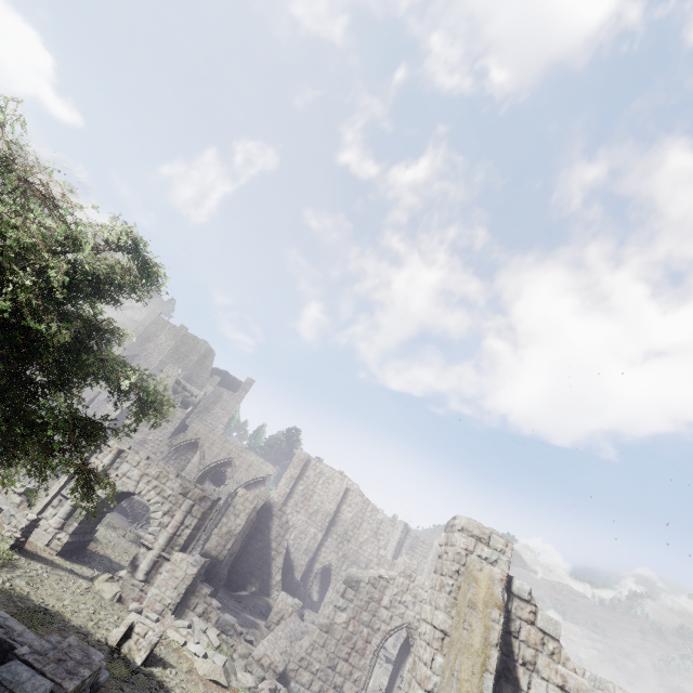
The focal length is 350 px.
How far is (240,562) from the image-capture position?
2423cm

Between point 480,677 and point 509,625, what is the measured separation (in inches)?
78.0

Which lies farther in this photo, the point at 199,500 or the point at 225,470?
the point at 225,470

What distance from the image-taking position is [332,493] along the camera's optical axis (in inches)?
1409

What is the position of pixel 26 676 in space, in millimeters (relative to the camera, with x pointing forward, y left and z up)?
(5859, 5411, -5576)

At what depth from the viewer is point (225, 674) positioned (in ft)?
42.9

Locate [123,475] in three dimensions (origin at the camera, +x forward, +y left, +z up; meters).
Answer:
(16.84, 10.82, -6.29)

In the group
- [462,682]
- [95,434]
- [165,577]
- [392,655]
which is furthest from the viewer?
[392,655]

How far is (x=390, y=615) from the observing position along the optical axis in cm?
1545

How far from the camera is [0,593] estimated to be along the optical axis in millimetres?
10398

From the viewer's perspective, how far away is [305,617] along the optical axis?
2388 cm

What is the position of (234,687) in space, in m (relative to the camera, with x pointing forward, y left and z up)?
(12.65, 4.09, -12.43)

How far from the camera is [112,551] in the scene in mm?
19375

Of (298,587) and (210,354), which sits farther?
(210,354)

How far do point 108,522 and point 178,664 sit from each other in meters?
14.8

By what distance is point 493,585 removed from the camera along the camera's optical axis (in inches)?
313

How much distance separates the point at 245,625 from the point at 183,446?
21.6 metres

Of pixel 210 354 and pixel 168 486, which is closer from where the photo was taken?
pixel 168 486

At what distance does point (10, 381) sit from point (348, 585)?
49.6ft

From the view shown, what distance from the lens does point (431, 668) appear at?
7.47 m

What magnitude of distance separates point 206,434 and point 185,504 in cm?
2133

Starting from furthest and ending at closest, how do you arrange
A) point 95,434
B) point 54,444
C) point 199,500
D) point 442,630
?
point 199,500, point 442,630, point 95,434, point 54,444

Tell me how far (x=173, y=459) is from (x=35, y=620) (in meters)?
27.0
